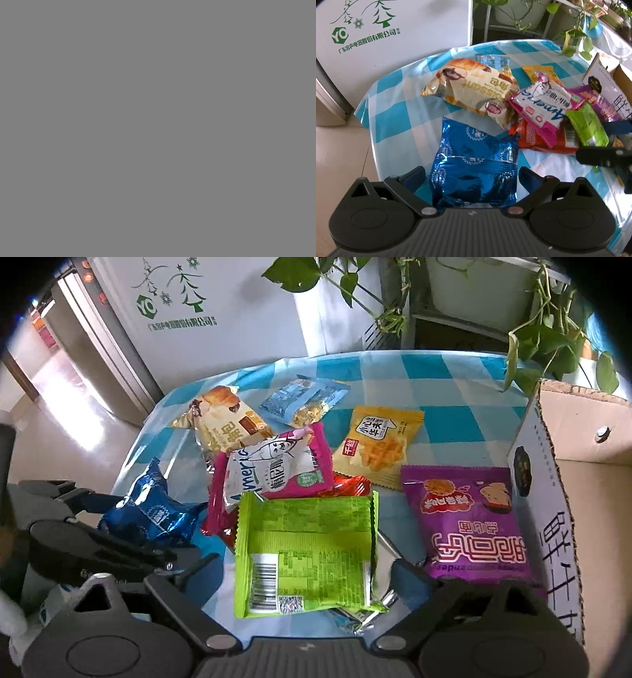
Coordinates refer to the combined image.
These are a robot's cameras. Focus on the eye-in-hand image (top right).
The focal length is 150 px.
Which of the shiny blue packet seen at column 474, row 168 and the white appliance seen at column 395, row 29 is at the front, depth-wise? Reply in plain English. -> Out of the shiny blue packet seen at column 474, row 168 and the white appliance seen at column 395, row 29, closest to the camera is the shiny blue packet.
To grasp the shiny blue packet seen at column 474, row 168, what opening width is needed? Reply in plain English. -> The shiny blue packet seen at column 474, row 168 is roughly 7.0 centimeters across.
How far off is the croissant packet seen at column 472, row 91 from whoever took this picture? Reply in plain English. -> Looking through the camera, the croissant packet seen at column 472, row 91 is about 16.1 centimeters away.
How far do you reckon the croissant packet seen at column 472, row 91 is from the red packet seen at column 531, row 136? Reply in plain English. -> The actual distance between the croissant packet seen at column 472, row 91 and the red packet seen at column 531, row 136 is close to 8.1 centimeters.
